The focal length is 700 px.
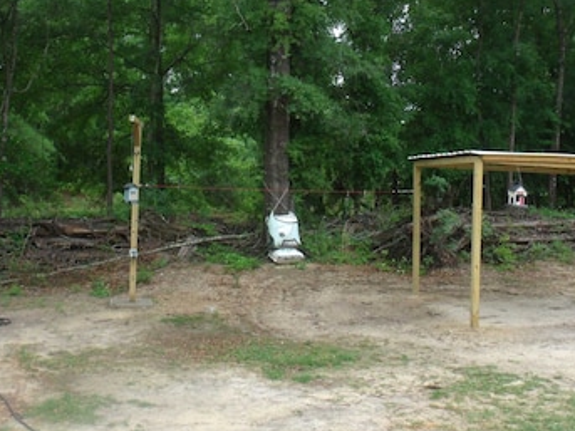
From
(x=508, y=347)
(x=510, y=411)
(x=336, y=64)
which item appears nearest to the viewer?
(x=510, y=411)

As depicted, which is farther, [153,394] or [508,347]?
[508,347]

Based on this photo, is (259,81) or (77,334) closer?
(77,334)

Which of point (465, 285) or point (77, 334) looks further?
point (465, 285)

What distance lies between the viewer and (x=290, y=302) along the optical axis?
9.40 meters

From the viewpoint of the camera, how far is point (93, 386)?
5373 millimetres

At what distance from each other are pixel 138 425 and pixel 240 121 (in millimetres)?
8710

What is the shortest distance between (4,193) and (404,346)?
12.0m

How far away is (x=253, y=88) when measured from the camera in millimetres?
12039

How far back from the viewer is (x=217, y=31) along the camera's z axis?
14.3 m

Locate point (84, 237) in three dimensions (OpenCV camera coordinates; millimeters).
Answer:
(-3417, 370, 11595)

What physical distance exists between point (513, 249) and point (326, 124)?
13.4ft

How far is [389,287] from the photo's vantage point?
1046 centimetres

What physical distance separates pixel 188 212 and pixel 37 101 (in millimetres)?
5549

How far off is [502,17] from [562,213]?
6.20 metres

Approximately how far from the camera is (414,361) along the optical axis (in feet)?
21.0

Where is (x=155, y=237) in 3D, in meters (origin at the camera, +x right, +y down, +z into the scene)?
(-2.38, 0.39, 12.45)

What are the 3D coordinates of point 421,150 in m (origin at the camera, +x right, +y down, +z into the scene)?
(3.31, -1.65, 17.90)

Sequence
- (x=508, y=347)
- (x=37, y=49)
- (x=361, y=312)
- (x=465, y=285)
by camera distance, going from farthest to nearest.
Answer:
(x=37, y=49)
(x=465, y=285)
(x=361, y=312)
(x=508, y=347)

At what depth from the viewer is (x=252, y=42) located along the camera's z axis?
12768 millimetres

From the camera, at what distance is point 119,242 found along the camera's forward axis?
11.9 m

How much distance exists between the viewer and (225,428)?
454 centimetres

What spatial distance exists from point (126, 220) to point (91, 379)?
6.85 meters
